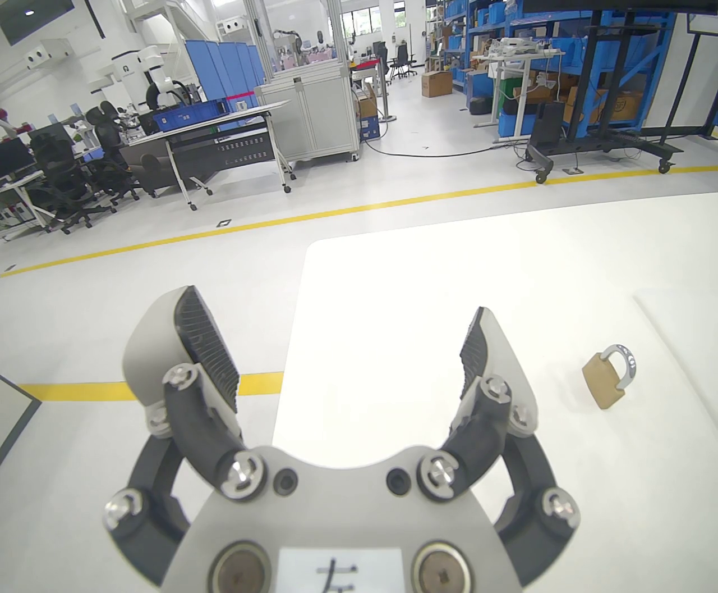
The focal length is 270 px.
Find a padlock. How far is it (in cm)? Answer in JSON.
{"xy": [599, 373], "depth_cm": 24.9}
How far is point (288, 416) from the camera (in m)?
0.29
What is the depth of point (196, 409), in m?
0.07
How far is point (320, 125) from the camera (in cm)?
277.4
